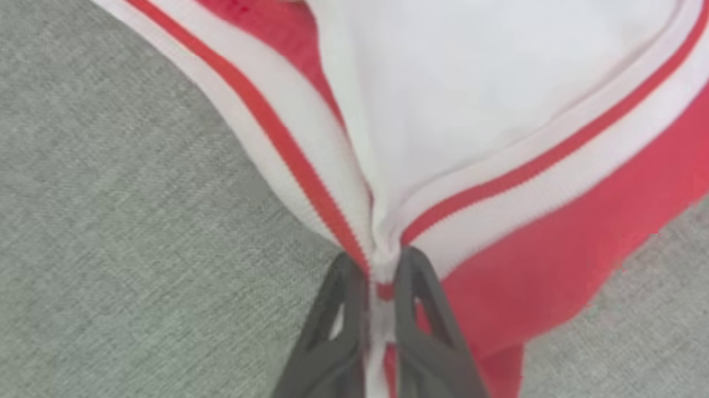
pixel (459, 100) camera depth (centimeters) = 12.4
pixel (482, 156) distance to camera (centimeters) = 12.6
more distant of pixel (531, 137) / pixel (88, 190) = pixel (88, 190)
deeper object, pixel (186, 304) vs pixel (702, 30) = pixel (186, 304)
pixel (449, 360) depth estimate (centimeters) = 7.6
pixel (482, 156) → pixel (186, 304) length (centimeters) = 8.7
